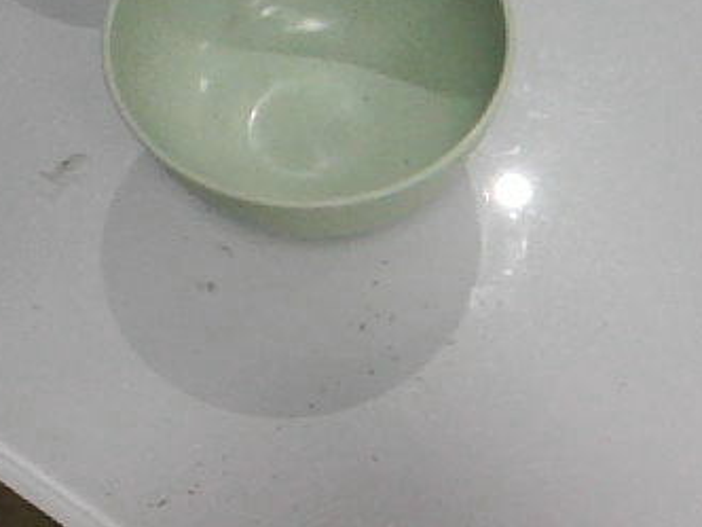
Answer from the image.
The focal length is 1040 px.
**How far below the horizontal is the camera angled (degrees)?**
approx. 62°

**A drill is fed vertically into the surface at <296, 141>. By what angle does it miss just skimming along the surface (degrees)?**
approx. 86°

